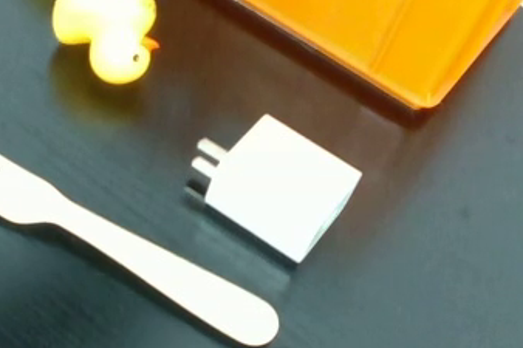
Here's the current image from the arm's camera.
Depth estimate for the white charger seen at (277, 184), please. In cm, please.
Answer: 40.9 centimetres
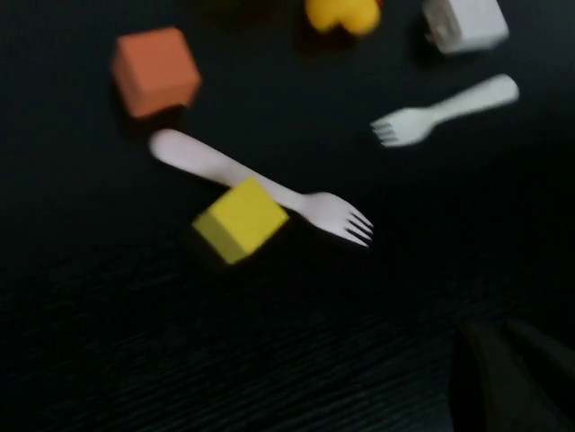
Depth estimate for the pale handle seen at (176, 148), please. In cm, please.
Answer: 34.4 centimetres
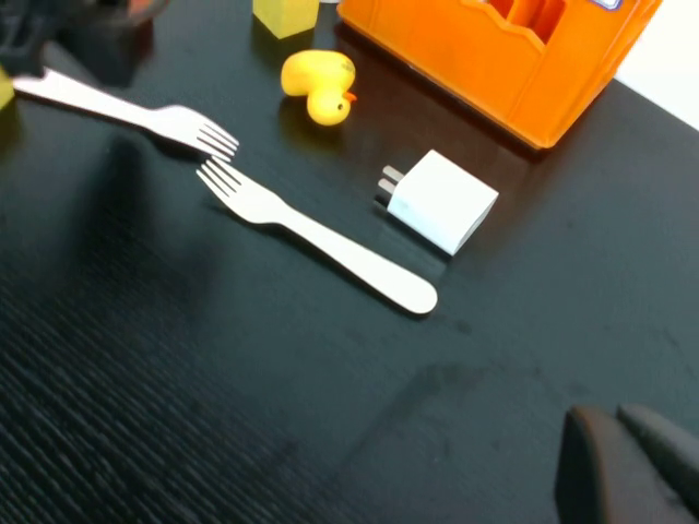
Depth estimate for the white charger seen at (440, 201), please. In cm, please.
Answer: 40.6 centimetres
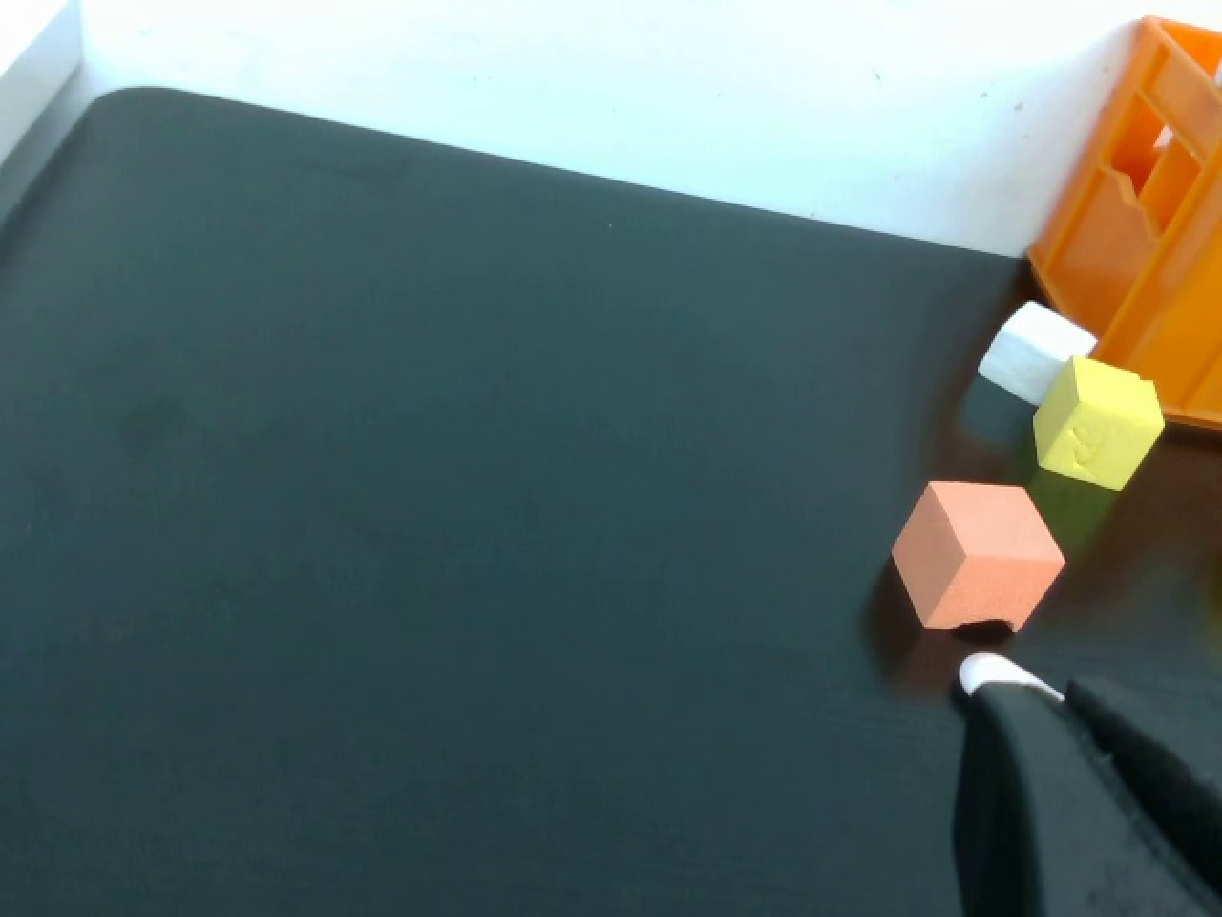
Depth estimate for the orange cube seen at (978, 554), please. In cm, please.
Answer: 37.5 centimetres
